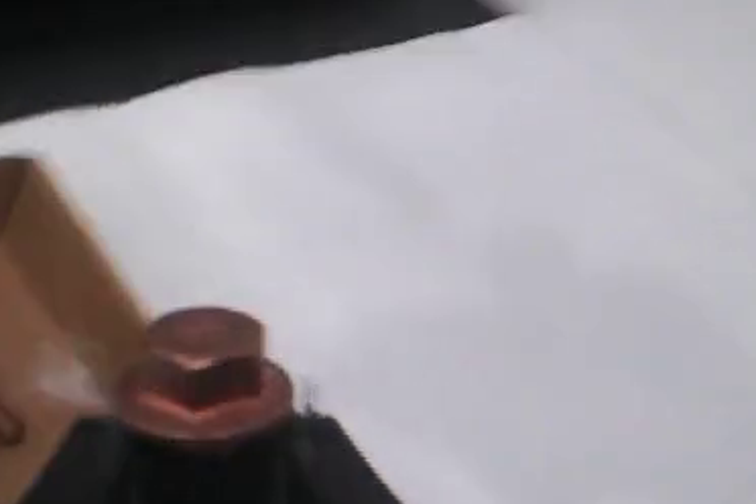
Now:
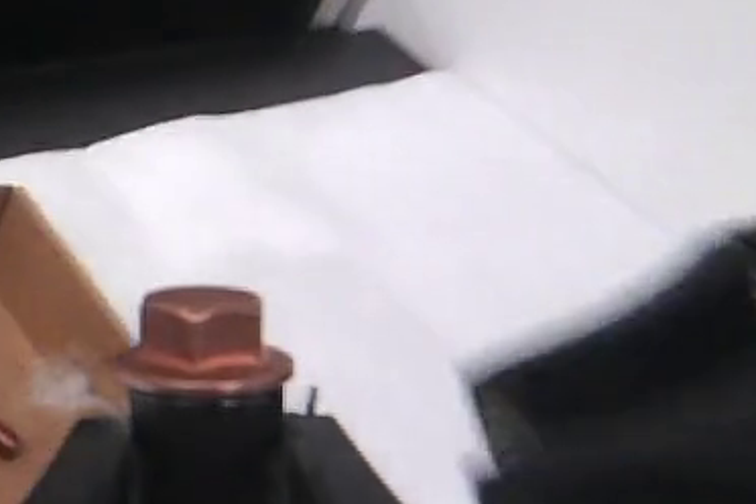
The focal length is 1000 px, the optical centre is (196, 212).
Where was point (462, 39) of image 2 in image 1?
out of view
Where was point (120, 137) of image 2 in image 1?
[156, 91]
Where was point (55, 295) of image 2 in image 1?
[71, 268]
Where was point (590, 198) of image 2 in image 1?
[678, 155]
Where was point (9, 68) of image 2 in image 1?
[39, 17]
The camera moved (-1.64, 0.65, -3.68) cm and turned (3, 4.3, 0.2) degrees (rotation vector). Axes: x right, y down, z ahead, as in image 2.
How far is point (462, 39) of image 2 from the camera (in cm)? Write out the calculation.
In image 1: out of view, so can't triangulate
Estimated depth ≈ 65.2 cm
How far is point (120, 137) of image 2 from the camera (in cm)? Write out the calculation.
In image 1: (156, 91)
Lens distortion: small
With the camera's turn undone = (156, 91) rotated by (-3, -4.3, -0.2) degrees = (80, 144)
Parallax in x = 80 - 120 = -40 px
Pixels from centre = 80 - 196 = -116 px
Depth = (focal length · move right - pixels from centre · move ahead) / parallax = (1000 · (-1.64) - (-116) · (-3.68)) / (-40) = (-1640 - 426.88) / (-40) = -2066.88 / (-40) = 51.7 cm
